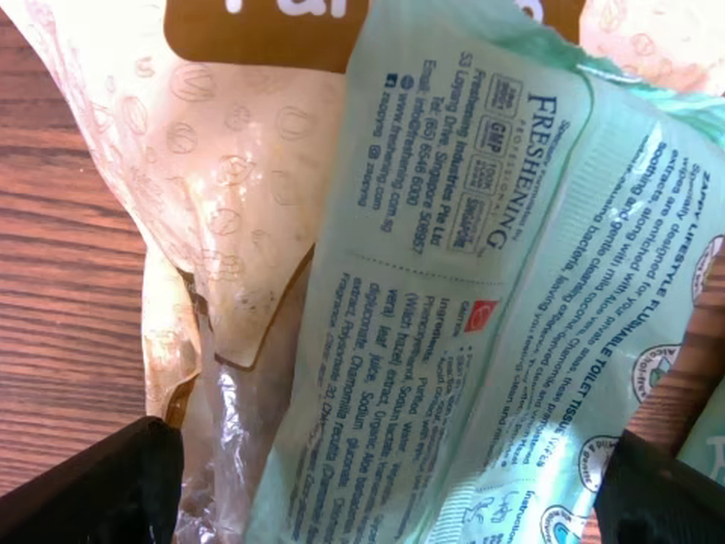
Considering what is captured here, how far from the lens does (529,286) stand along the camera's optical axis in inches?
3.04

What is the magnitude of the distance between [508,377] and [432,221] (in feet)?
0.098

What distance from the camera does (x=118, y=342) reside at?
0.142m

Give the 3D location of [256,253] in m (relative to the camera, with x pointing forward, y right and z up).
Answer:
(0.084, -0.018, 0.003)

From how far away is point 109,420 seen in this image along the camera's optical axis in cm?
15.1

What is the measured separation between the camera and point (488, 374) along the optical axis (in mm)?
80

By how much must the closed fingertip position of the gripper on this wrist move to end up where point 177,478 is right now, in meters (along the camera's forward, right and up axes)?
(0.007, -0.041, -0.009)

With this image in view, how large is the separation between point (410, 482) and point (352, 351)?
0.083ft

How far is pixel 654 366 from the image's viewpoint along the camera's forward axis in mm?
82

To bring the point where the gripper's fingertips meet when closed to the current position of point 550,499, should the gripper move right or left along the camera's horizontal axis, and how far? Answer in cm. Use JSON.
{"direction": "right", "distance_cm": 3.2}

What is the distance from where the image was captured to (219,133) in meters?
0.084

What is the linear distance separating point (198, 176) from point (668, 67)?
0.099 meters

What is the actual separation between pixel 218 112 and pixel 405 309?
4.6cm

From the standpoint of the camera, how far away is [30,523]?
0.061m

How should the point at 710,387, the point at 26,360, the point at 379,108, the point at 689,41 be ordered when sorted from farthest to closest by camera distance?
the point at 26,360 > the point at 710,387 > the point at 689,41 > the point at 379,108

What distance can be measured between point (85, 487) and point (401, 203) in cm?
6.1

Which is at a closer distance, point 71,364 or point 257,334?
point 257,334

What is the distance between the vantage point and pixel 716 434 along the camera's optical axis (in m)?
0.119

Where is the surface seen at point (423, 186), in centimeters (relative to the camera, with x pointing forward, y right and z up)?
(7.1, 0.9, 1.2)

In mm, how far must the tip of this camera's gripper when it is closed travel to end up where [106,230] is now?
91

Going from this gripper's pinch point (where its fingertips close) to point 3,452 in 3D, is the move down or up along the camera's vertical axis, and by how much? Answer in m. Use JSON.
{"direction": "down", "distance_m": 0.024}

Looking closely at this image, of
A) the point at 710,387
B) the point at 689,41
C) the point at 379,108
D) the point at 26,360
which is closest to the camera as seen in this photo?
the point at 379,108

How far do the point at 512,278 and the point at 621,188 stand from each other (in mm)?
22

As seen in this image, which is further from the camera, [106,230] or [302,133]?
[106,230]

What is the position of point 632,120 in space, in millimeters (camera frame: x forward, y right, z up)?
(73, 41, 23)

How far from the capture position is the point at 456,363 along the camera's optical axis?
0.256 feet

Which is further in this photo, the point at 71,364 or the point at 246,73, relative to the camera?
the point at 71,364
